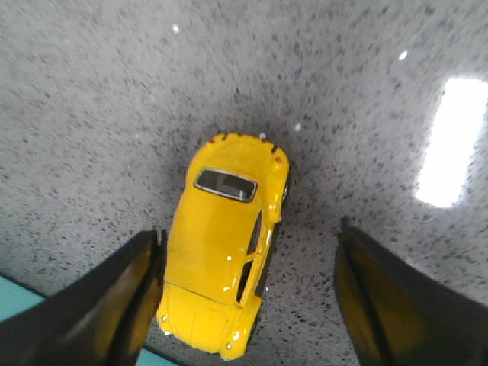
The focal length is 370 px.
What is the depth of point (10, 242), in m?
0.24
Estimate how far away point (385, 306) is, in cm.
8.4
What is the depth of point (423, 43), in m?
0.16
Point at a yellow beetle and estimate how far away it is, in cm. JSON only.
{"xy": [227, 215], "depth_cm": 15.3}
